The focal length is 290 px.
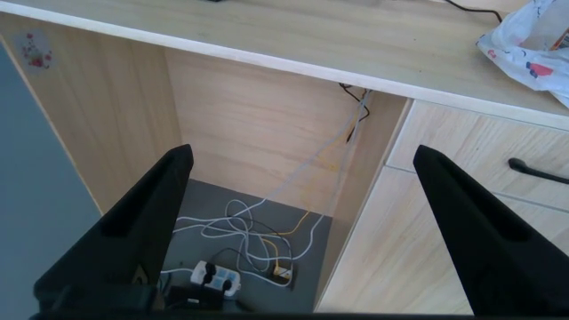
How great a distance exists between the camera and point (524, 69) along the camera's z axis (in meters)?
0.371

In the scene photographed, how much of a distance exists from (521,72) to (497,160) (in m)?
0.122

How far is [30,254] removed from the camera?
39.54 inches

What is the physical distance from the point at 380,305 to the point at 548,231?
447mm

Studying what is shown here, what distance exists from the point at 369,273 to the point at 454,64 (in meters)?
0.490

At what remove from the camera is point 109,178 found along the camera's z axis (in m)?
0.887

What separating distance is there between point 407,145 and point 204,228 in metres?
0.983

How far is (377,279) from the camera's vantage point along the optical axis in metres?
0.713

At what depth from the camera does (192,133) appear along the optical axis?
3.825ft

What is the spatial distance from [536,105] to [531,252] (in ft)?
1.305

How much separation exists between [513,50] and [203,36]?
436 mm

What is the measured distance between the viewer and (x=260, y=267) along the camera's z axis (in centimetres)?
112.7

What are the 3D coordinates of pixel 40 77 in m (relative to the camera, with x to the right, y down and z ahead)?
(-0.519, -0.191, 0.610)

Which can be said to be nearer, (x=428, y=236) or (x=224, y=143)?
(x=428, y=236)

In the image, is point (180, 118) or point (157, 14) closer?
point (157, 14)

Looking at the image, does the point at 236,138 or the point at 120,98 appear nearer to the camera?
the point at 120,98

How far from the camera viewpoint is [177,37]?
41.7 centimetres

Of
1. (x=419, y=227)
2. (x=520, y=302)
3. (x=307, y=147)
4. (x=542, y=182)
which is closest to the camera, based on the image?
(x=520, y=302)

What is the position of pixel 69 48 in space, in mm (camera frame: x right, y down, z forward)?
(-485, -268, 646)

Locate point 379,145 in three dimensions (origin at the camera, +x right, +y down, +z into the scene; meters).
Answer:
(0.170, -0.041, 0.537)

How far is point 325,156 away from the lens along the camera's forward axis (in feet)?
3.517

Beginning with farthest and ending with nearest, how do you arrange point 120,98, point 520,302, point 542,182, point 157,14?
point 120,98 > point 157,14 > point 542,182 > point 520,302

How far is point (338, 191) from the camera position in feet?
3.867
